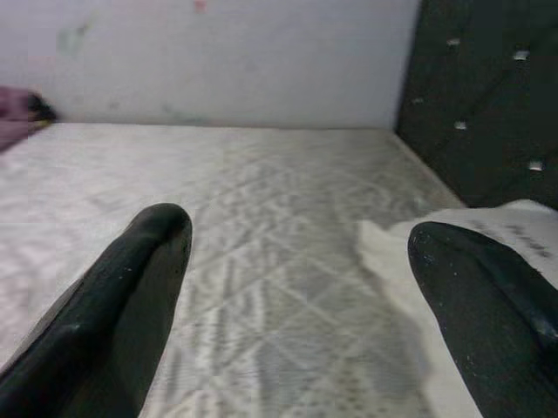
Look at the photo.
Of the surface at 296,210 and the surface at 479,314, which lies nearer to the camera?
a. the surface at 296,210
b. the surface at 479,314
b. the surface at 479,314
is the camera less than 36 inches away from the surface at 166,396
a. Yes
b. No
a. Yes
The surface at 525,271 to the surface at 296,210, how far?
a. 114.0 inches
b. 15.4 inches
c. 58.5 inches
d. 30.0 inches
d. 30.0 inches
How far away from the viewer does the surface at 421,175 sit?
a. 39.9 inches
b. 80.4 inches
a. 39.9 inches
How much deeper does the surface at 227,184 sit in the image than the surface at 525,271?
a. 16.2 inches
b. 33.6 inches
b. 33.6 inches
what is distance of the surface at 525,205 to the camera
a. 24.6 inches
b. 48.4 inches
c. 12.5 inches
d. 95.3 inches
a. 24.6 inches
